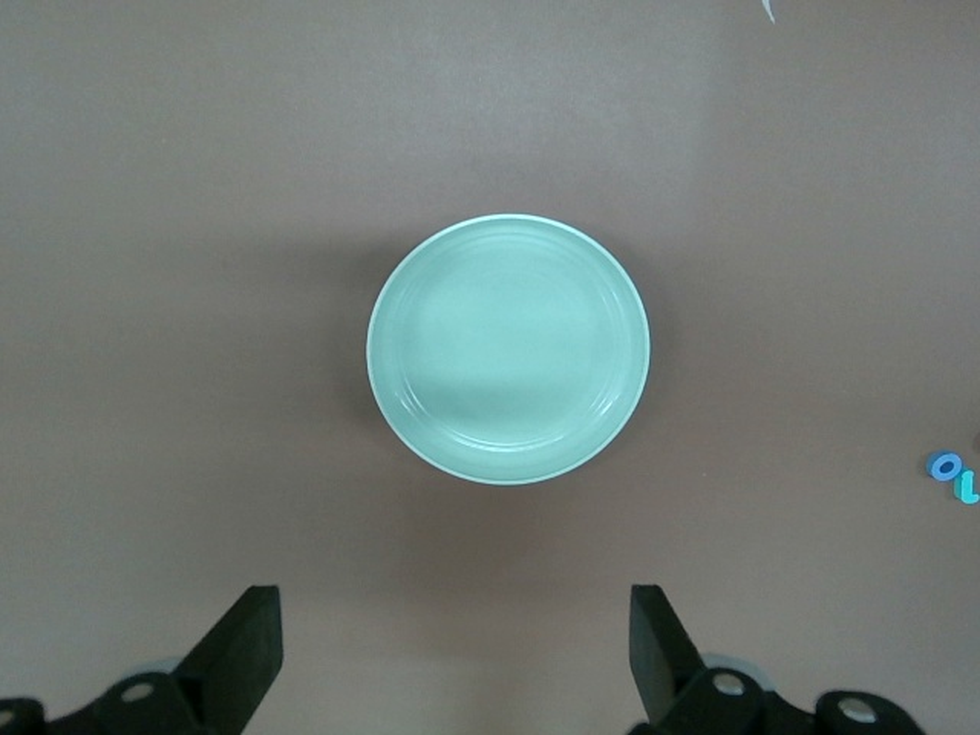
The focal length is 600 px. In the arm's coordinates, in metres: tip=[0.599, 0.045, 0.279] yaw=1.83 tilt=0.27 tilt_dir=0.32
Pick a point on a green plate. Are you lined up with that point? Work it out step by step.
Green plate: pixel (509, 333)
Where the gripper would land: (472, 322)
Gap right in the picture ≈ 0.027 m
Gap up in the picture ≈ -0.009 m
Picture right, in the arm's axes = (cos(yaw), sin(yaw)) = (cos(1.83), sin(1.83)) = (-0.256, 0.967)
Picture up, in the arm's axes = (-sin(yaw), cos(yaw)) = (-0.967, -0.256)
Move = gap right × picture right + gap up × picture up = 0.027 × (-0.256, 0.967) + (-0.009) × (-0.967, -0.256) = (0.002, 0.028) m
Goal = tip + move = (0.599, 0.045) + (0.002, 0.028) = (0.601, 0.073) m
Length of the move = √(0.002² + 0.028²) = 0.028 m
Lined up (within 0.02 m)? 0.028 ≥ 0.02, so no
